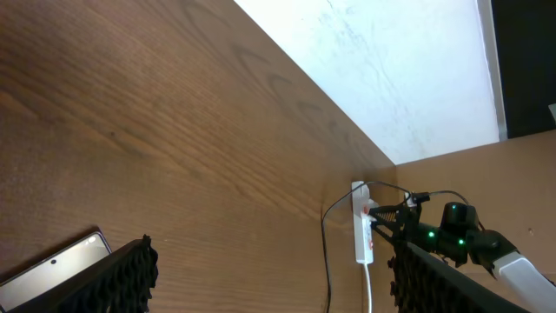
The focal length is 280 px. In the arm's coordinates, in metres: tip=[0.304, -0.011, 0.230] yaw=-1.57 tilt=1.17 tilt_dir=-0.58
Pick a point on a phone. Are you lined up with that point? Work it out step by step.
Phone: at (26, 286)
Spot straight below the gripper: (48, 270)
Gap right in the image ≈ -0.010 m
Gap up in the image ≈ -0.012 m
Image right, in the arm's axes = (cos(yaw), sin(yaw)) = (cos(-1.57), sin(-1.57)) = (0.001, -1.000)
Image up, in the arm's axes = (-sin(yaw), cos(yaw)) = (1.000, 0.001)
Move = gap right × image right + gap up × image up = -0.010 × (0.001, -1.000) + (-0.012) × (1.000, 0.001) = (-0.012, 0.010) m
Target = tip + move = (0.304, -0.011) + (-0.012, 0.010) = (0.292, -0.001) m
Distance to move = √((-0.012)² + 0.010²) = 0.016 m
Lined up (within 0.02 m)? 0.016 < 0.02, so yes
